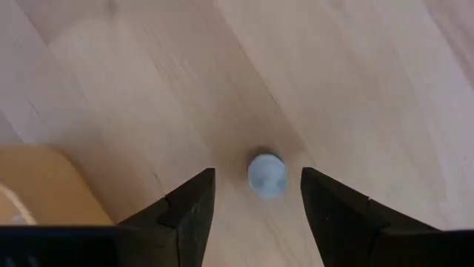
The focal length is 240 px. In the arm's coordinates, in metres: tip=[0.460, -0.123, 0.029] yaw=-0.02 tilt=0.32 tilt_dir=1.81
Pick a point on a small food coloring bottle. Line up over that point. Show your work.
Small food coloring bottle: at (267, 176)
Spot straight below the gripper: (261, 173)
Offset right in the picture: about 0.003 m
Offset up in the picture: about -0.002 m
Picture right, in the arm's axes = (cos(yaw), sin(yaw)) = (cos(-0.02), sin(-0.02)) = (1.000, -0.020)
Picture up, in the arm's axes = (-sin(yaw), cos(yaw)) = (0.020, 1.000)
Move = offset right * picture right + offset up * picture up = 0.003 * (1.000, -0.020) + (-0.002) * (0.020, 1.000) = (0.003, -0.002) m
Goal = tip + move = (0.460, -0.123) + (0.003, -0.002) = (0.463, -0.125) m
Distance to move = sqrt(0.003^2 + (-0.002)^2) = 0.004 m
Already lined up (within 0.02 m)? 0.004 < 0.02, so yes
